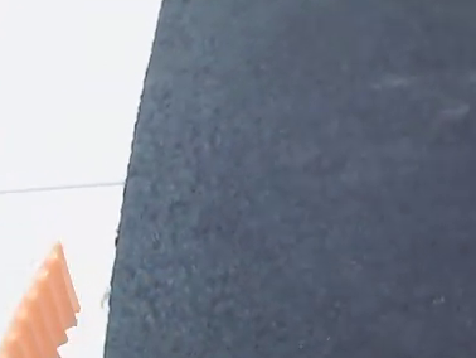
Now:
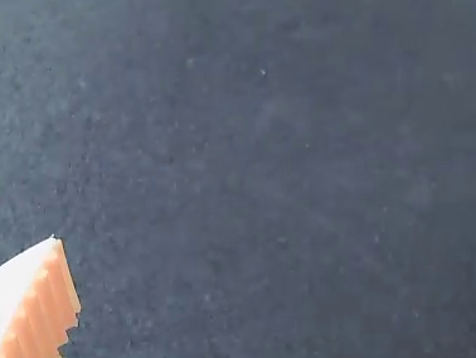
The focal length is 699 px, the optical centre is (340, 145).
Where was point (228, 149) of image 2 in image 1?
out of view
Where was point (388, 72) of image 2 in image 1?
out of view
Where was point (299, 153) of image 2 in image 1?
out of view
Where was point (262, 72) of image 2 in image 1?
out of view
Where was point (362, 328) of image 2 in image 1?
out of view
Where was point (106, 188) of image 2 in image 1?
out of view
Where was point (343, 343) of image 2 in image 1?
out of view
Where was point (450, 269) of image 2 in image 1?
out of view
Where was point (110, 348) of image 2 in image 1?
[465, 63]
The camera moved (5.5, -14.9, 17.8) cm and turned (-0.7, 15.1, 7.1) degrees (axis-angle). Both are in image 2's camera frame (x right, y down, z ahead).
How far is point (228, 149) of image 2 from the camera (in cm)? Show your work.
Same point in image 1: out of view, so can't triangulate
Estimated depth ≈ 32.7 cm
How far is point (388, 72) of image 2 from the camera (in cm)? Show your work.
Same point in image 1: out of view, so can't triangulate
Estimated depth ≈ 35.1 cm
